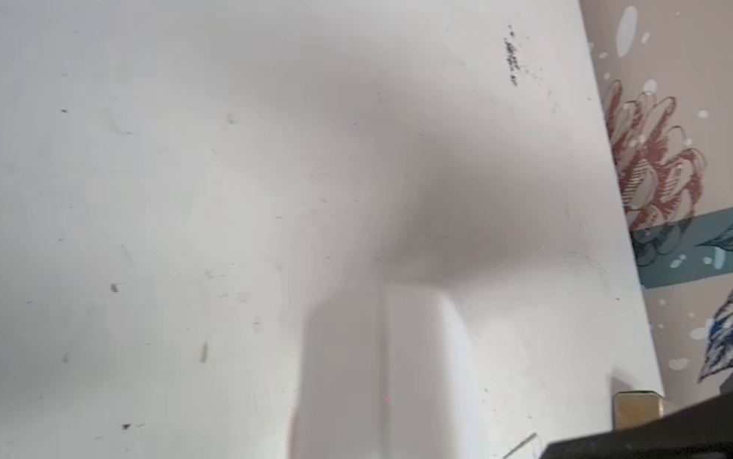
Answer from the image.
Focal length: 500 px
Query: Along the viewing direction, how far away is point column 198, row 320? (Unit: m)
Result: 0.216 m
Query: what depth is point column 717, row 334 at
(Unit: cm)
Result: 68.4 cm
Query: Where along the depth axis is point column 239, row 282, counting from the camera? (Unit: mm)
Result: 235 mm
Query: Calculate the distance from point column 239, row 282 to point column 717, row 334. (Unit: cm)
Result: 72.9 cm
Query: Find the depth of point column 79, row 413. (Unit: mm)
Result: 177 mm
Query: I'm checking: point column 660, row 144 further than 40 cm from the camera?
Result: yes
